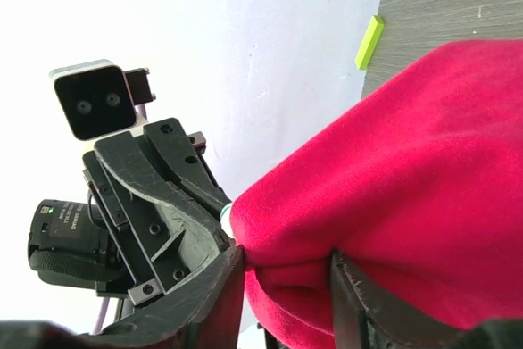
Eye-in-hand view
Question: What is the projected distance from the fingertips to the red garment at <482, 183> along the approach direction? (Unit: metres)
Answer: 0.006

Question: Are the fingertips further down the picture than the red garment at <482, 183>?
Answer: yes

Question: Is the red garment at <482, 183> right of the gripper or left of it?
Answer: right

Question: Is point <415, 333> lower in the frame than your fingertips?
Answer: yes

